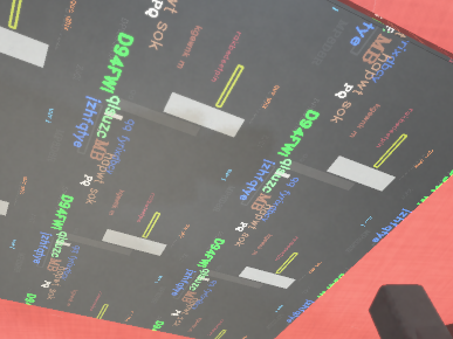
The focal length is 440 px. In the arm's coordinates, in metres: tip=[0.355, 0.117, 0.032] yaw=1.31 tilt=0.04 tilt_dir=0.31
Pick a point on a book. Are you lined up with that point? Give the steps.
Book: at (111, 123)
Spot straight below the gripper: (155, 134)
Error right in the picture: about -0.015 m
Error up in the picture: about 0.004 m
Picture right, in the arm's axes = (cos(yaw), sin(yaw)) = (cos(1.31), sin(1.31)) = (0.258, 0.966)
Picture up, in the arm's axes = (-sin(yaw), cos(yaw)) = (-0.966, 0.258)
Move = error right * picture right + error up * picture up = -0.015 * (0.258, 0.966) + 0.004 * (-0.966, 0.258) = (-0.008, -0.013) m
Goal = tip + move = (0.355, 0.117) + (-0.008, -0.013) = (0.347, 0.104) m
Distance to move = sqrt((-0.008)^2 + (-0.013)^2) = 0.015 m
Lined up (within 0.02 m)? 0.015 < 0.02, so yes
